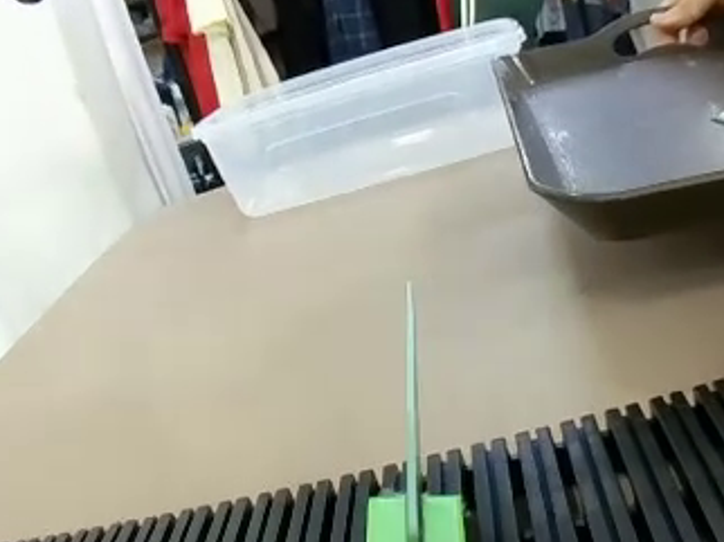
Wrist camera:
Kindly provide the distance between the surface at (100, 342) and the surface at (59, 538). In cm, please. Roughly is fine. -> 31
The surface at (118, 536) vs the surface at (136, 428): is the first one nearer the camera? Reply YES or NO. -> YES
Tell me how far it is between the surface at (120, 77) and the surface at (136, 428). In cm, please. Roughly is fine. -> 192
